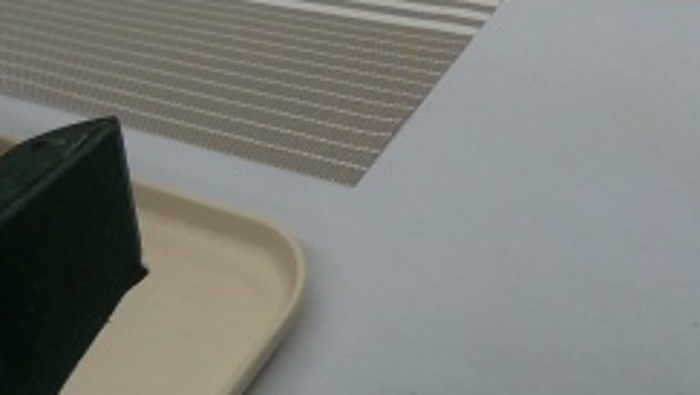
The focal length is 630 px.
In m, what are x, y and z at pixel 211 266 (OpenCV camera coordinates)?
(-0.050, 0.025, 0.234)

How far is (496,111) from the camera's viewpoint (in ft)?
0.99

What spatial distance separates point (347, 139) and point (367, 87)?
0.159 feet

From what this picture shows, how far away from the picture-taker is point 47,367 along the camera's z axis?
7.1 cm

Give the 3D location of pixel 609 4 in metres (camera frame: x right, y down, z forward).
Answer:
(0.168, -0.125, 0.385)

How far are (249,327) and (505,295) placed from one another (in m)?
0.09

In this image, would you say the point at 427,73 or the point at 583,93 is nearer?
the point at 583,93

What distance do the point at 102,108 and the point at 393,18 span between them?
180 millimetres

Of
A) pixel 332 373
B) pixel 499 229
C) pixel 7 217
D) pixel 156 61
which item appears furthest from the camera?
pixel 156 61

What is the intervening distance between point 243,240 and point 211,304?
1.09 inches

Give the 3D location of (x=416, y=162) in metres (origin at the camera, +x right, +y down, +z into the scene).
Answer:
(0.030, -0.016, 0.275)

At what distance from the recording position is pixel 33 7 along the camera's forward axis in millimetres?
455

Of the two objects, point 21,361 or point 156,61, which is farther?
point 156,61

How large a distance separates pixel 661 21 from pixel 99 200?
0.37 meters

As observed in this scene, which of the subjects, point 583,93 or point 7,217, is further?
point 583,93

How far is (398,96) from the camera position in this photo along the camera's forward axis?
32.0cm

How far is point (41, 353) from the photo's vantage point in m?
0.07

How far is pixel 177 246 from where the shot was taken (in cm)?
24.4

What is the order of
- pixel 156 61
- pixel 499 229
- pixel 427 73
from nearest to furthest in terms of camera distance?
pixel 499 229 < pixel 427 73 < pixel 156 61

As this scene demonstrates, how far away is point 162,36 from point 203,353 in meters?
0.26

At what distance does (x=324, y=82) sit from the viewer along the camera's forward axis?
0.34 metres

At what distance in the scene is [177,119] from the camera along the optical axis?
32.1 centimetres

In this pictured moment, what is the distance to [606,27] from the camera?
359 millimetres
